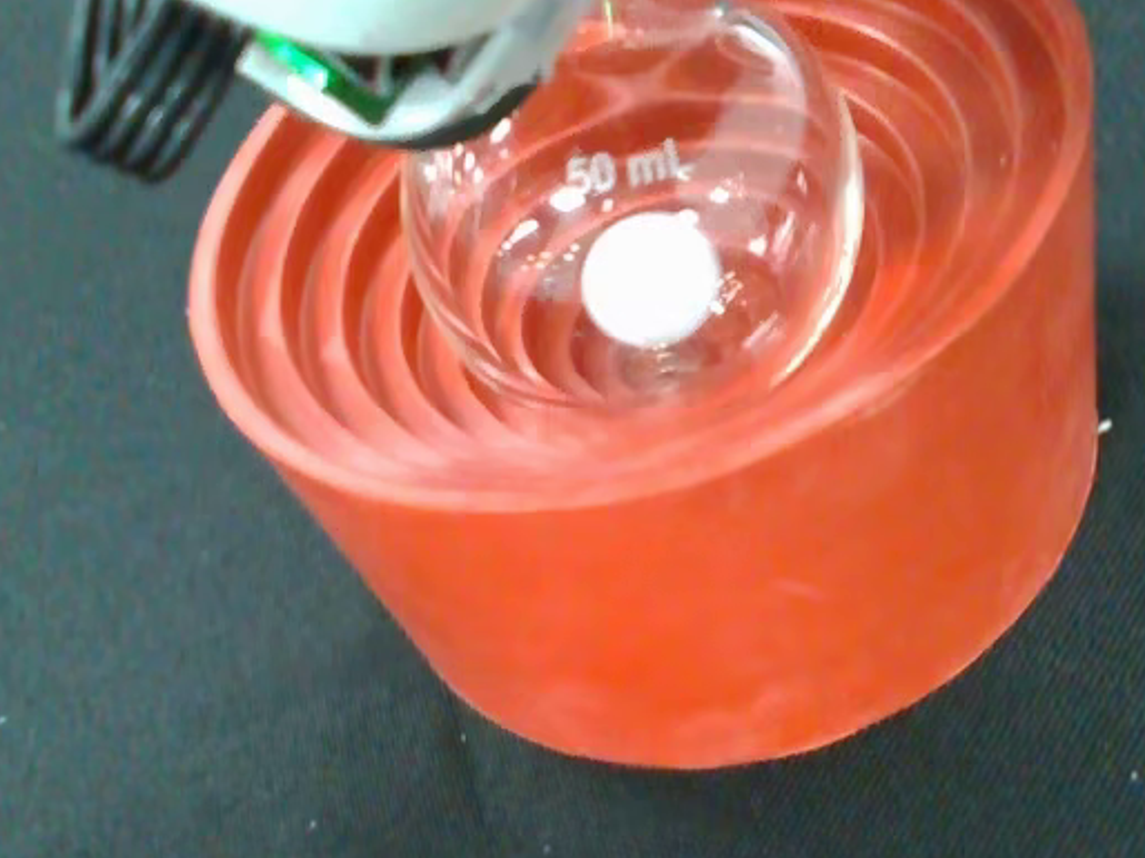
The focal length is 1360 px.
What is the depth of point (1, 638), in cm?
19.4
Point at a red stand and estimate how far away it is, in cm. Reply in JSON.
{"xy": [676, 540], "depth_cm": 11.8}
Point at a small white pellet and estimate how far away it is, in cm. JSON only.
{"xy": [651, 277], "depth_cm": 13.1}
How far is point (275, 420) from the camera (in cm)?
13.2
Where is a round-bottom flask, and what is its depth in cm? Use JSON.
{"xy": [642, 192], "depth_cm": 13.4}
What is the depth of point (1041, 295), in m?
0.121
